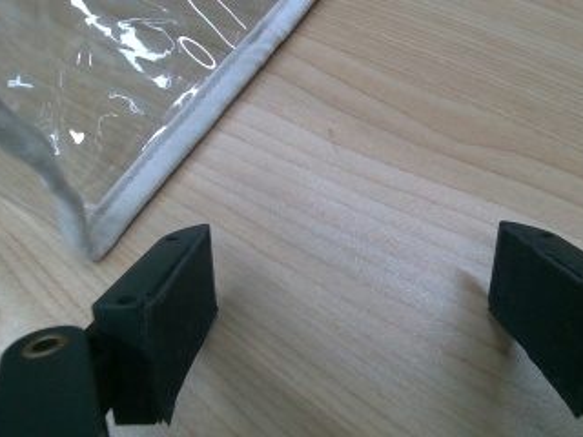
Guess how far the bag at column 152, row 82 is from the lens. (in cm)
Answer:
15.1 cm
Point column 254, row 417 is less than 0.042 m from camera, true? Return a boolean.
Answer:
false
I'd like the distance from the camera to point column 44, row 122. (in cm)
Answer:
14.5 cm
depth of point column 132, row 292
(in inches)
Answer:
2.6 in
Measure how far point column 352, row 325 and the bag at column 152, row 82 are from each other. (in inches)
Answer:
4.5 in
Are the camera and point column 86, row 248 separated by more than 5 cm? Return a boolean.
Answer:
true
